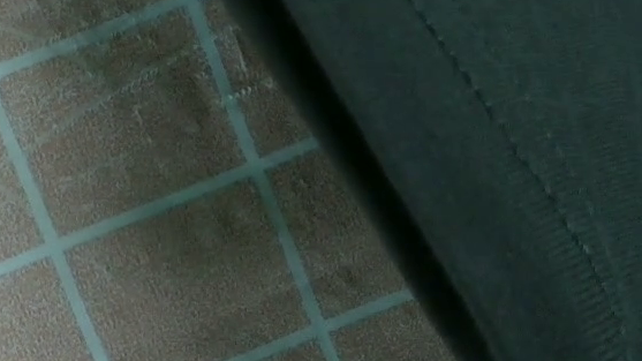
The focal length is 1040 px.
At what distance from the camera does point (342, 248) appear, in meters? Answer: Somewhere near 0.234 m.
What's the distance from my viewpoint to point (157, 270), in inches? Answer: The depth is 8.9 in.
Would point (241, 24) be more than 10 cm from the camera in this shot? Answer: yes
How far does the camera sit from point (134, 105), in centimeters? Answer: Estimated at 22.5 cm.
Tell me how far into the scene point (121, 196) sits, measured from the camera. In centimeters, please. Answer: Roughly 22.4 cm from the viewpoint.
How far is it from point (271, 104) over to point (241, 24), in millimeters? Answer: Somewhere around 18 mm.
